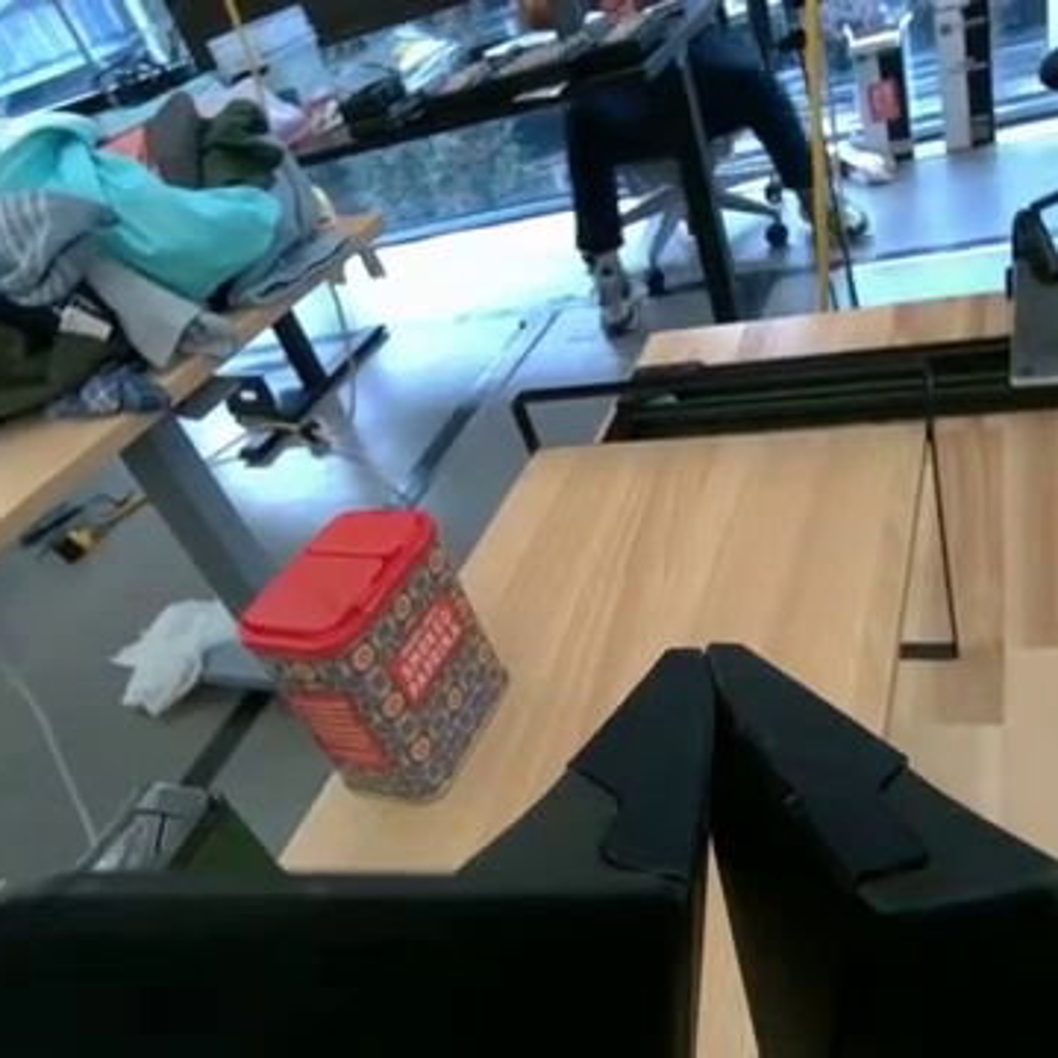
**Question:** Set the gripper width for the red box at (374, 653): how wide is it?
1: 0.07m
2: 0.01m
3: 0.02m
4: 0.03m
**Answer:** 1

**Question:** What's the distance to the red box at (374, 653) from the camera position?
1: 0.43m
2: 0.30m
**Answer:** 2

